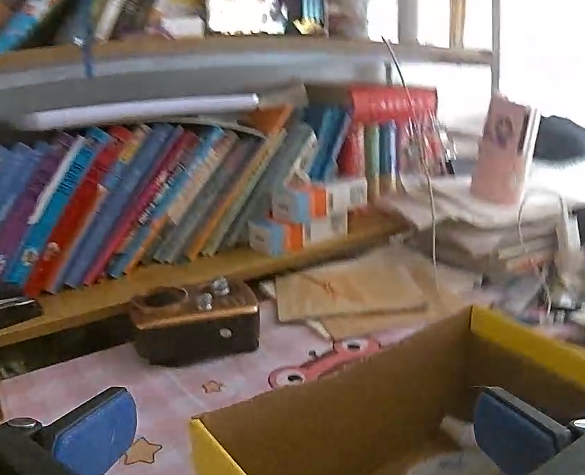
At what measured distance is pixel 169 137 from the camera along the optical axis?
0.641m

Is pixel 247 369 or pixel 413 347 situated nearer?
pixel 413 347

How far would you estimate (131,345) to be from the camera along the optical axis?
0.563 metres

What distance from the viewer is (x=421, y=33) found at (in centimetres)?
73.4

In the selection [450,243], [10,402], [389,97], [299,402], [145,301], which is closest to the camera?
[299,402]

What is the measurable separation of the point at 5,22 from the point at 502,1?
0.779m

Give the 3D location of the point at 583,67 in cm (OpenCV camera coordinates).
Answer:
(105.3, -63.5, 164.3)

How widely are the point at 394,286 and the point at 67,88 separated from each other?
49.5cm

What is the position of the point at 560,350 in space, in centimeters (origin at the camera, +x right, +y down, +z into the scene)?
(18.3, 7.6, 32.1)

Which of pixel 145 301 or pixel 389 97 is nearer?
pixel 145 301

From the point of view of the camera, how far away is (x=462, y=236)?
69.7 centimetres

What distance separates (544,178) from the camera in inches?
46.03

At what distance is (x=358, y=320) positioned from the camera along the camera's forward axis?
1.979 feet

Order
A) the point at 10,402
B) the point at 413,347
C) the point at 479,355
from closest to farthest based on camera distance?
the point at 413,347
the point at 479,355
the point at 10,402

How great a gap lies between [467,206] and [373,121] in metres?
0.224

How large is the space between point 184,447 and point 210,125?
41.5 cm

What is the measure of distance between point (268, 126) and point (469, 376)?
45.4 cm

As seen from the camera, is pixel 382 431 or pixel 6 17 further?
pixel 6 17

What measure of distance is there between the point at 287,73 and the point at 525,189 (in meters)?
0.420

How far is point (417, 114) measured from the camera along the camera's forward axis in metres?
0.904

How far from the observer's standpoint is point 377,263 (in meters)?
0.741

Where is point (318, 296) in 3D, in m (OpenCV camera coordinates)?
(0.033, 0.073, 0.654)

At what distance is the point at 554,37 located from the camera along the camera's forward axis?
1.493m
